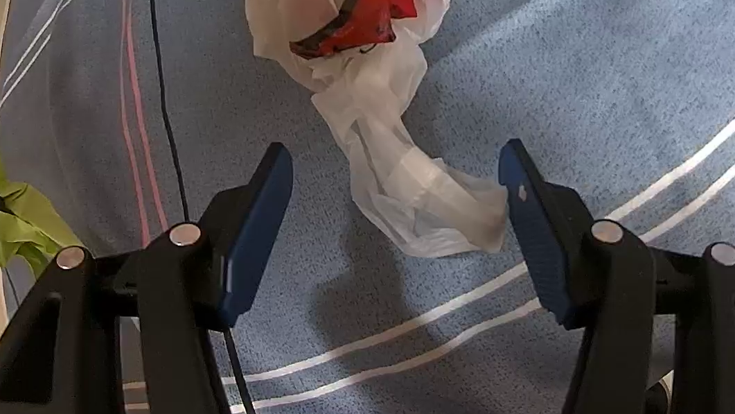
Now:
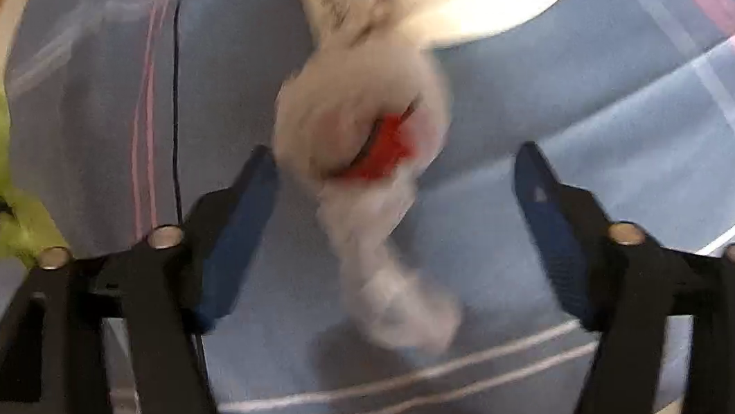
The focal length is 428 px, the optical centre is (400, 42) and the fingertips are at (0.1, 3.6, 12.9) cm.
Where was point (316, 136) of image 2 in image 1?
[292, 7]
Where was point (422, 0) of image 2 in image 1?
out of view
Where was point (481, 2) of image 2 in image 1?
out of view
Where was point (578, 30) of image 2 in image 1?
out of view
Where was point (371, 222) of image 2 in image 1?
[380, 100]
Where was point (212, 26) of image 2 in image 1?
out of view
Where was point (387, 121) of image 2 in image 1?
out of view
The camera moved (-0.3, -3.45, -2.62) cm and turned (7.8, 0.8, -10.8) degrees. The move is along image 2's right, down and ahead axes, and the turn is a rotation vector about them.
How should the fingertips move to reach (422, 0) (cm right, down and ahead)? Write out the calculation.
Match in image 1: out of view, so can't triangulate
Depth: about 20.2 cm
Right of the camera = (x - centre x) * depth / focal length = (422 - 400) * 20.2 / 428 = 1.0 cm
Down from the camera = (y - centre y) * depth / focal length = (0 - 42) * 20.2 / 428 = -2.0 cm
Offset = (right, down, depth) - fingertips = (1.0, -2.0, 20.2) - (0.1, 3.6, 12.9) = (0.9, -5.6, 7.3) cm
Between the fingers? no
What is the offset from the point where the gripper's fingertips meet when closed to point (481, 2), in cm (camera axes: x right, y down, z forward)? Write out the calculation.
Match in image 1: out of view, so can't triangulate
Depth: about 20.6 cm
Right of the camera = (x - centre x) * depth / focal length = (481 - 400) * 20.6 / 428 = 3.9 cm
Down from the camera = (y - centre y) * depth / focal length = (2 - 42) * 20.6 / 428 = -1.9 cm
Offset = (right, down, depth) - fingertips = (3.9, -1.9, 20.6) - (0.1, 3.6, 12.9) = (3.8, -5.5, 7.7) cm
Between the fingers? no
